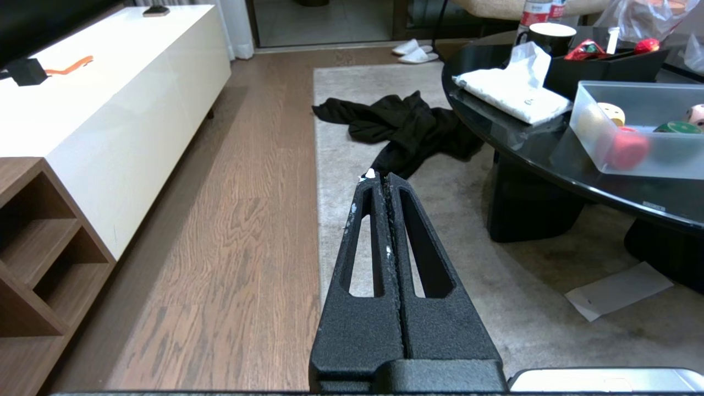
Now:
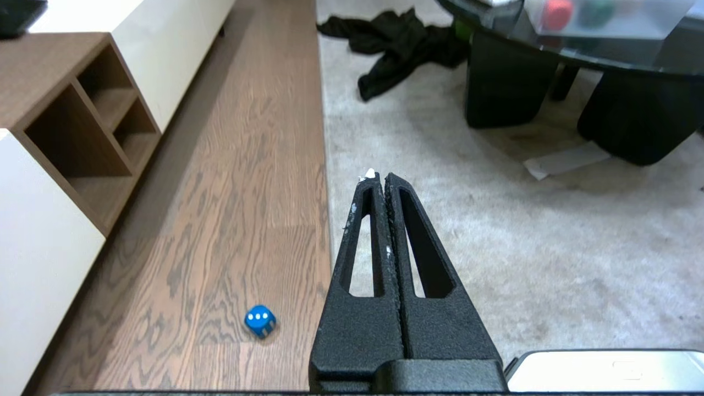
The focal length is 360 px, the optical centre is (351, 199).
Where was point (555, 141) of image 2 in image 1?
[599, 261]
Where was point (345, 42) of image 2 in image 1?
[345, 127]
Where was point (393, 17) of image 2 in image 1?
[396, 102]
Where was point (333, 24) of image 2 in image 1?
[331, 107]
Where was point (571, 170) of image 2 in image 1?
[628, 306]
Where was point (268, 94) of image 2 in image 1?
[255, 194]
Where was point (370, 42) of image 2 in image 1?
[372, 130]
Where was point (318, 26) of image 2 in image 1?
[314, 108]
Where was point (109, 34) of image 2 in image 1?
[42, 159]
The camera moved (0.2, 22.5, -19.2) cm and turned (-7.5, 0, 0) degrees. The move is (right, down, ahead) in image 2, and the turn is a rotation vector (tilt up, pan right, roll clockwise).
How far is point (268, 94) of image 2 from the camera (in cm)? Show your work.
Same point in image 1: (255, 194)
Lens distortion: small
Without the rotation = (255, 194) rotated by (7.5, 0, 0) degrees = (254, 147)
Shift in y = 147 - 94 = 53 px
Pixels from centre = 147 - 199 = -52 px
Depth = (focal length * move down - pixels from centre * move ahead) / shift = (360 * 22.5 - (-52) * (-19.2)) / 53 = (8100 - 998.4) / 53 = 7101.6 / 53 = 134.0 cm
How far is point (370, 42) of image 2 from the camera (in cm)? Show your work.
Same point in image 1: (372, 130)
Lens distortion: small
Without the rotation = (372, 130) rotated by (7.5, 0, 0) degrees = (373, 80)
Shift in y = 80 - 42 = 38 px
Pixels from centre = 80 - 199 = -119 px
Depth = (focal length * move down - pixels from centre * move ahead) / shift = (360 * 22.5 - (-119) * (-19.2)) / 38 = (8100 - 2284.8) / 38 = 5815.2 / 38 = 153.0 cm
